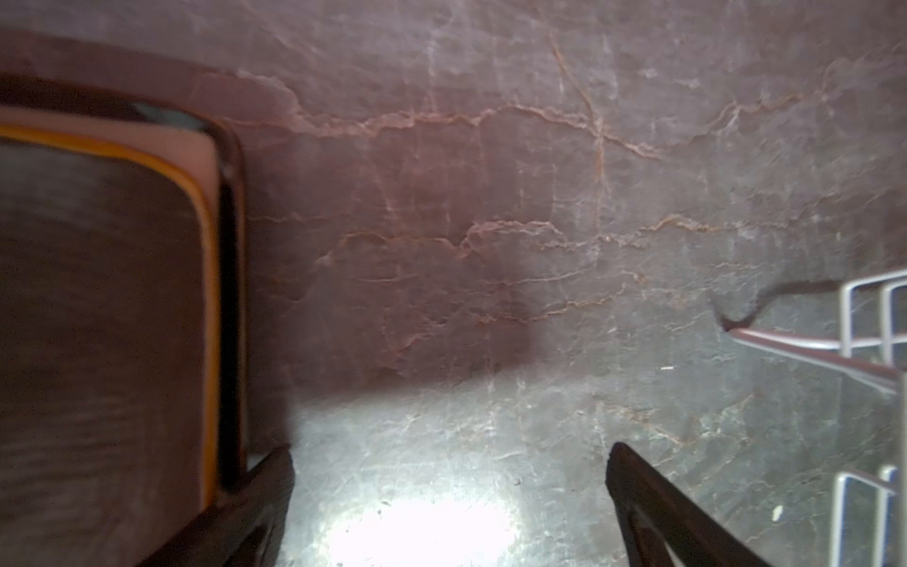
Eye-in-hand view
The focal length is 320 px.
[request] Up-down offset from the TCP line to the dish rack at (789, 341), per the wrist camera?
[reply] up: 0.7 centimetres
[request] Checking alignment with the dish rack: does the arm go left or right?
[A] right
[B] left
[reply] [A] right
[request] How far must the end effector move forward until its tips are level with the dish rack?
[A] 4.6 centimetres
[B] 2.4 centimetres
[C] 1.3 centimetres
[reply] [A] 4.6 centimetres
